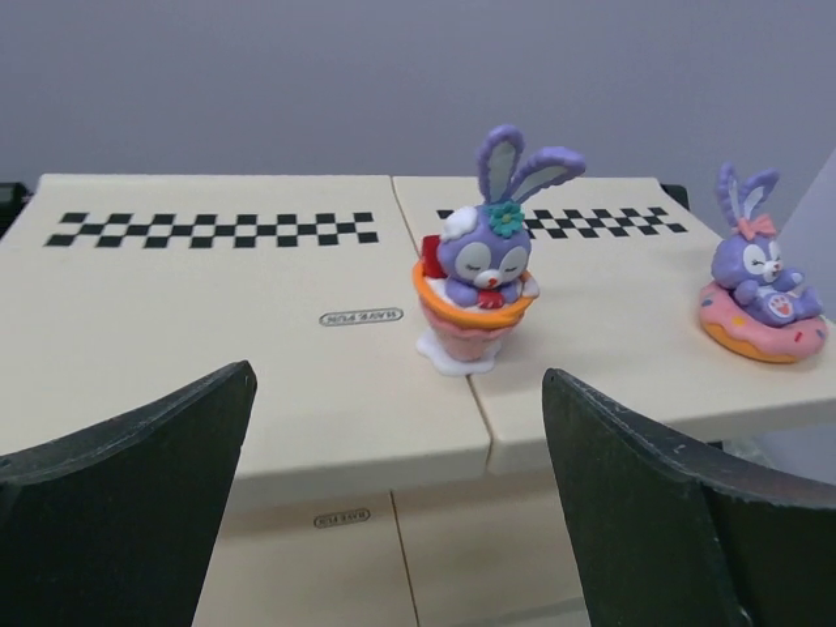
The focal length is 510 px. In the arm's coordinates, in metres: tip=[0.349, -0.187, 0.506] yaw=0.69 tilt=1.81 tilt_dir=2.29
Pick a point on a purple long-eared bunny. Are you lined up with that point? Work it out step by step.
Purple long-eared bunny: pixel (747, 264)
Where the gripper would land if it went straight down: (379, 492)
Gap right in the picture ≈ 0.176 m
Gap up in the picture ≈ 0.116 m
Picture right, in the arm's axes = (cos(yaw), sin(yaw)) = (cos(0.69), sin(0.69)) = (0.771, 0.637)
Picture up, in the arm's axes = (-sin(yaw), cos(yaw)) = (-0.637, 0.771)
Move = gap right × picture right + gap up × picture up = 0.176 × (0.771, 0.637) + 0.116 × (-0.637, 0.771) = (0.062, 0.202) m
Target = tip + move = (0.349, -0.187) + (0.062, 0.202) = (0.411, 0.015) m
Length of the move = √(0.062² + 0.202²) = 0.211 m
Lined up (within 0.02 m)? 0.211 ≥ 0.02, so no
